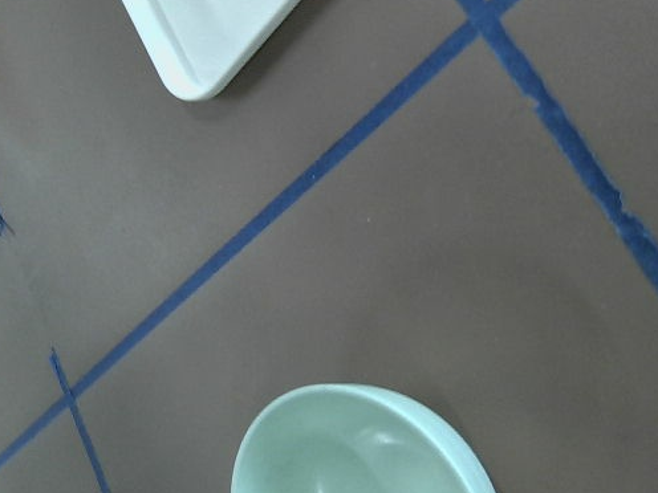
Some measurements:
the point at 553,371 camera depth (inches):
10.3
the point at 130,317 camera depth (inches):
16.8
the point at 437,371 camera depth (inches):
11.6
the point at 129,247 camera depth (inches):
16.7
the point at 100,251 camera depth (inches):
17.5
